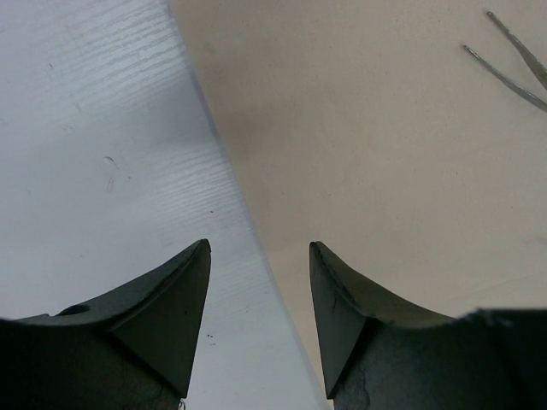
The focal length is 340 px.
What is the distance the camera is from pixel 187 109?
191mm

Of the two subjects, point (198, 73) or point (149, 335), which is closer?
point (149, 335)

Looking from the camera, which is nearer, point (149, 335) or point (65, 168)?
point (149, 335)

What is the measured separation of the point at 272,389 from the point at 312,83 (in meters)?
0.277

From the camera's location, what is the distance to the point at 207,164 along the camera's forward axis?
8.18 inches

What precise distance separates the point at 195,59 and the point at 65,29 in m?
0.063

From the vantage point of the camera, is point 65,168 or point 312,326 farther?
point 312,326

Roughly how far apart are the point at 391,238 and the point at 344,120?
0.338ft

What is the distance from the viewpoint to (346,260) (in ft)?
0.849

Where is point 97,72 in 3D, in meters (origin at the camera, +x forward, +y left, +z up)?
(0.175, 0.091, 0.072)

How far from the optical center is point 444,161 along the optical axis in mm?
232

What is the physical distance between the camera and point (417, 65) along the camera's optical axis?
0.199m

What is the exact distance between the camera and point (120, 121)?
18.8 cm

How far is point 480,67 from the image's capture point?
0.675 feet

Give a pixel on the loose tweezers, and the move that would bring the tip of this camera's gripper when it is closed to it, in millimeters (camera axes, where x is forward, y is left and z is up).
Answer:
[532,62], offset (60, -169, 109)

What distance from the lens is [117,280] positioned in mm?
235

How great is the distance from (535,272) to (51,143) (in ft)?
1.275

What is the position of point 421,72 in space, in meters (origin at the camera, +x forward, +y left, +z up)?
(0.202, -0.091, 0.083)

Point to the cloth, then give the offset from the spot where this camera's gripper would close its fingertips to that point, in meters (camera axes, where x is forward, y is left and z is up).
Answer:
(385, 154), offset (0.073, -0.080, 0.053)
